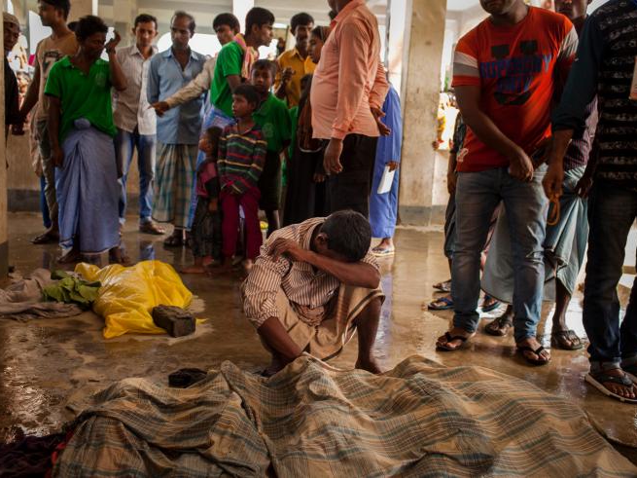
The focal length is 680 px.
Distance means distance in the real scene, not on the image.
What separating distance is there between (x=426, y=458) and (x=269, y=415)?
0.62m

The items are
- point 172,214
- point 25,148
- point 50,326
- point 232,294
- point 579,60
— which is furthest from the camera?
point 25,148

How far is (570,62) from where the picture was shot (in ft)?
11.8

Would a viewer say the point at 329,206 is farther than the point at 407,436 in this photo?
Yes

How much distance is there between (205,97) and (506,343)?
4.11m

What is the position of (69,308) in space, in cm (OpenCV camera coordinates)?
(-155, 43, 427)

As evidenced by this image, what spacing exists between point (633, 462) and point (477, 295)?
1.54m

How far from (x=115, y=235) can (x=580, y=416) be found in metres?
4.24

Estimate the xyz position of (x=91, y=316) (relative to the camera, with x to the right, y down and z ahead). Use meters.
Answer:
(-1.40, 0.48, 4.25)

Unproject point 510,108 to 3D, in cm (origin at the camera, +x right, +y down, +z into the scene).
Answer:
(102, -69, 360)

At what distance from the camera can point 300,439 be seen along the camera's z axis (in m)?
2.15

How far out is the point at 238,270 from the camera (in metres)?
5.68

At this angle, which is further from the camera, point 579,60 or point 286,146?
point 286,146

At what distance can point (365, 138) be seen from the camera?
14.0ft

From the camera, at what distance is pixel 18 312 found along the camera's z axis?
413cm

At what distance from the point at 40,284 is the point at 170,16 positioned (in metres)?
12.6

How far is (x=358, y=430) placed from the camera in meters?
2.24

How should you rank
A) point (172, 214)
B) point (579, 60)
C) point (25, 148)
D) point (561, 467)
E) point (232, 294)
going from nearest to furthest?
point (561, 467) < point (579, 60) < point (232, 294) < point (172, 214) < point (25, 148)

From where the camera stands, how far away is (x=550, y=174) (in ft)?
10.8

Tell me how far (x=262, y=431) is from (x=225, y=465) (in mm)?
259

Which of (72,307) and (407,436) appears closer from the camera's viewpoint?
(407,436)

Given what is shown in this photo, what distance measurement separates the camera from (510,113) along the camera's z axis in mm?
3609

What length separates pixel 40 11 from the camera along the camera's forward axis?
234 inches
